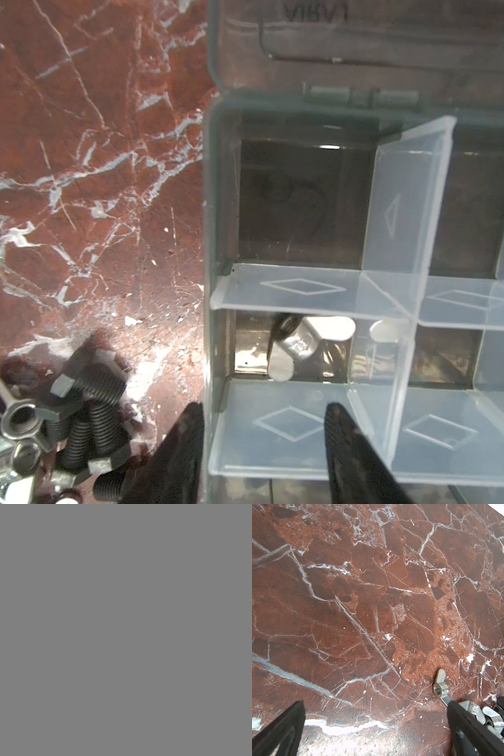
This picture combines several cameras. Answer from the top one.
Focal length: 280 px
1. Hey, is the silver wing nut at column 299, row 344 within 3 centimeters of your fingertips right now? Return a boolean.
false
